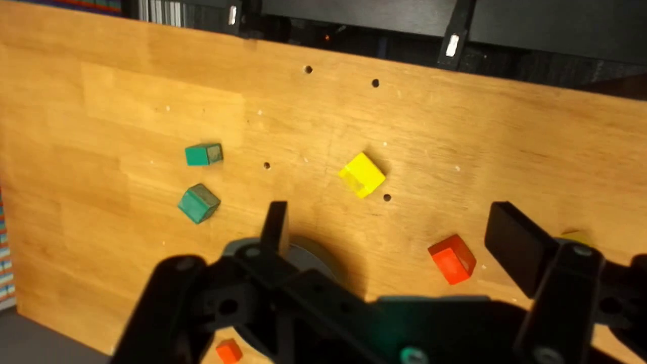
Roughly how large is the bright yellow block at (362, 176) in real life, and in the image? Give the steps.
True size ~ 4.0 cm
Opposite edges: (349, 162), (374, 189)
Size in pixels = sqrt((374 - 349)**2 + (189 - 162)**2) = 37 px
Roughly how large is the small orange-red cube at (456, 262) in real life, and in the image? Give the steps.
True size ~ 4.7 cm
Opposite edges: (442, 240), (467, 278)
Size in pixels = sqrt((467 - 442)**2 + (278 - 240)**2) = 45 px
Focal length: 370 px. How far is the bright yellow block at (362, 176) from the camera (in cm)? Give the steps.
Distance from the camera = focal length * true size / size in pixels = 370 * 4.0 / 37 = 40.0 cm
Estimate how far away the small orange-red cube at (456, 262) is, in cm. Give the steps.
Distance from the camera = focal length * true size / size in pixels = 370 * 4.7 / 45 = 38.6 cm
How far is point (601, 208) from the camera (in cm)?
37.0
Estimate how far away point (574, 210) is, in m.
0.378
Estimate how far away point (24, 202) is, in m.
0.665
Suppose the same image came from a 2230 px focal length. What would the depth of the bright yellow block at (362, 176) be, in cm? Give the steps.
Distance from the camera = focal length * true size / size in pixels = 2230 * 4.0 / 37 = 241.1 cm
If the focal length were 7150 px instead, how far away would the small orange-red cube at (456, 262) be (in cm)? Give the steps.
Distance from the camera = focal length * true size / size in pixels = 7150 * 4.7 / 45 = 746.8 cm
